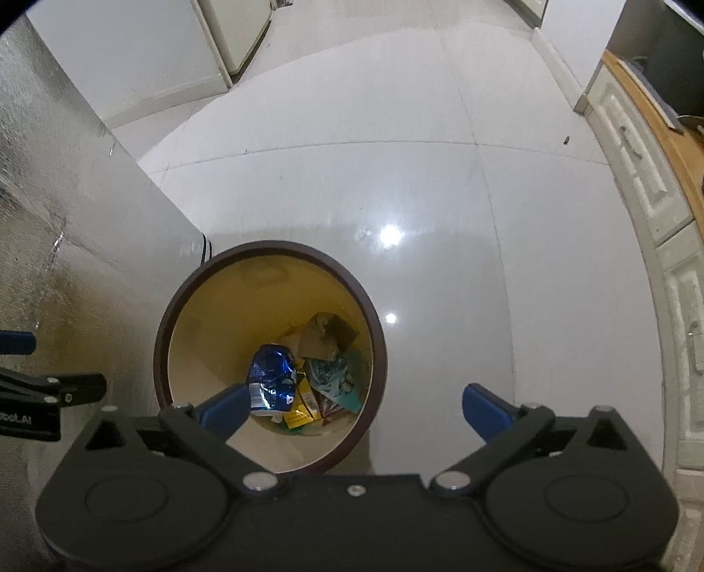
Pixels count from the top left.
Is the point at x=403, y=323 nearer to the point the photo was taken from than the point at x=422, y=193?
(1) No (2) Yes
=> 2
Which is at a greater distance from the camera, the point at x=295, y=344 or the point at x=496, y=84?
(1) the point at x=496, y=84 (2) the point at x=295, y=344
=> 1
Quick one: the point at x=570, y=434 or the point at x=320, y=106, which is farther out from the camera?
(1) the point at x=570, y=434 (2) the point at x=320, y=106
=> 2
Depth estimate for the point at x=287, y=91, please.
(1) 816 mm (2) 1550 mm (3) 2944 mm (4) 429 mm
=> 1
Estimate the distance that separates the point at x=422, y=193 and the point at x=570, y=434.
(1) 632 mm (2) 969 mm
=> 1
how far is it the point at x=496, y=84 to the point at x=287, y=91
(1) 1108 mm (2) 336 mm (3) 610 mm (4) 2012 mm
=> 3
